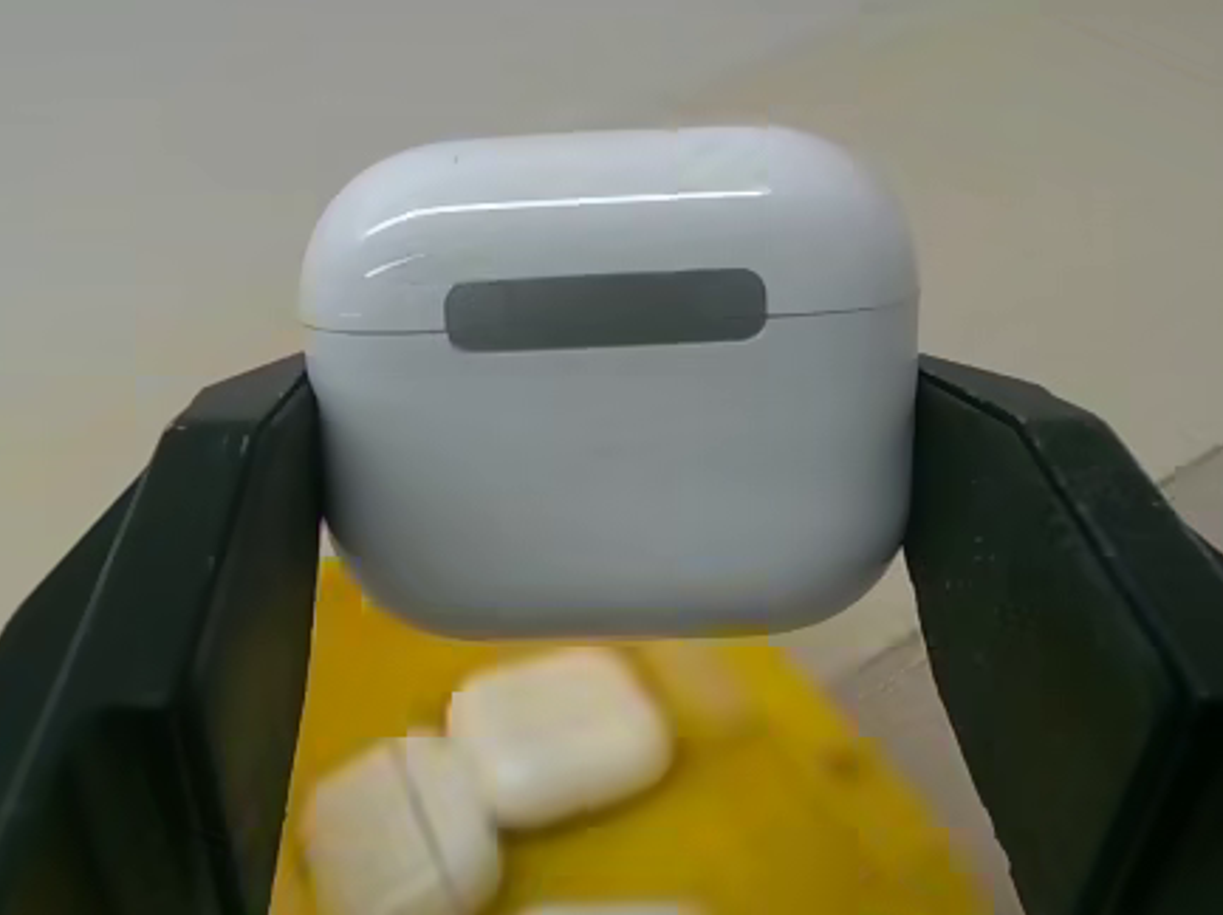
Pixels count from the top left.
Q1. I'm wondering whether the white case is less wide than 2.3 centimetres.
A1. No

